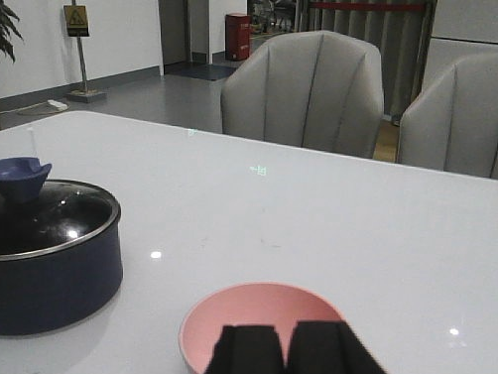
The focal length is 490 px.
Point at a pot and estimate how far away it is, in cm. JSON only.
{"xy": [42, 265], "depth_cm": 41.8}
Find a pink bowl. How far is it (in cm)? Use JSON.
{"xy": [275, 305], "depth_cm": 44.3}
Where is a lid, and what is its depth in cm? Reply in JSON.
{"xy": [0, 228], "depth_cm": 43.7}
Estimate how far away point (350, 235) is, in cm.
65.6
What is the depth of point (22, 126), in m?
1.017
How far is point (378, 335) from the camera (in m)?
0.474
